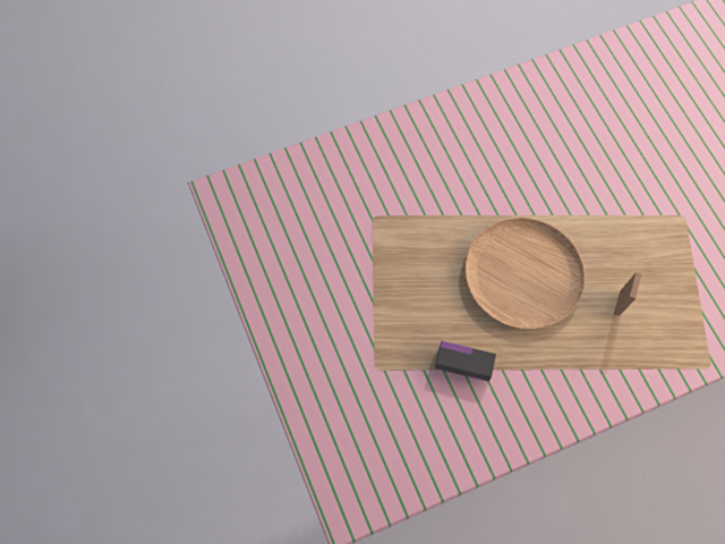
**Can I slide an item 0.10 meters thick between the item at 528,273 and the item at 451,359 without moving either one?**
no

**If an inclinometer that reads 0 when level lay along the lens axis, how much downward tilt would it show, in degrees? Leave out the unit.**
68

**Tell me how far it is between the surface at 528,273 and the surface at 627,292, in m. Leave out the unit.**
0.13

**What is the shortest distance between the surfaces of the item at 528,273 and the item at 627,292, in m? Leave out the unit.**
0.05

